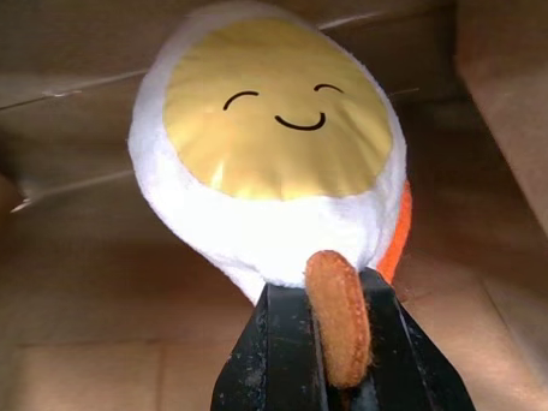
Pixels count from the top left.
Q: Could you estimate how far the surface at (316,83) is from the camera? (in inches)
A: 4 inches
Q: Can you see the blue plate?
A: no
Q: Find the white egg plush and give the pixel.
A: (274,144)
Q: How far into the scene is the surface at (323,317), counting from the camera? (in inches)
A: 3 inches
